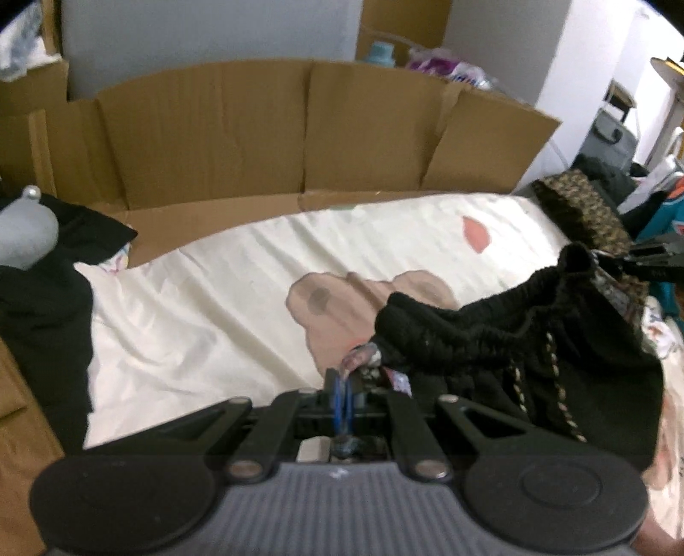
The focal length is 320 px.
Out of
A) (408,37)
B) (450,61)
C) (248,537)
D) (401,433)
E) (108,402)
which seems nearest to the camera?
(248,537)

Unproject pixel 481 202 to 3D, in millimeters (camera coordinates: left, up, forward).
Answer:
(-233, 165, 490)

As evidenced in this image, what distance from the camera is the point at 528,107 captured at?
0.38 meters

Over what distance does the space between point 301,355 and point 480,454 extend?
0.738 feet

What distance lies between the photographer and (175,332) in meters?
0.27

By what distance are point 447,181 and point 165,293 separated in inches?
18.06

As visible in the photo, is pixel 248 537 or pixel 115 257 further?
pixel 115 257

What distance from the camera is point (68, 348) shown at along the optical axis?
0.628 feet

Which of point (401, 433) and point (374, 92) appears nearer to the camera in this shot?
point (401, 433)

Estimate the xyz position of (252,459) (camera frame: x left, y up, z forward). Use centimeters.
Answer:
(1.9, -3.4, 6.2)

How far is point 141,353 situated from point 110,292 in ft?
0.27

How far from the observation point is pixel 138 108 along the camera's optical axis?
0.29 meters

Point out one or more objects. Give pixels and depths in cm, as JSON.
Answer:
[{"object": "cardboard wall", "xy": [278, 128], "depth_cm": 38.2}, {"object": "cream bedsheet", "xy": [213, 308], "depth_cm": 29.1}]

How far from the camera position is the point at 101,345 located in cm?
22.9

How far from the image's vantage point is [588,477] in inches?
1.76

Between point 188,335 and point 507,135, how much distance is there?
0.53 m

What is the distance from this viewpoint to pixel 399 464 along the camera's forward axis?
61 millimetres

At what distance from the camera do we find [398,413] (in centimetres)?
8.8
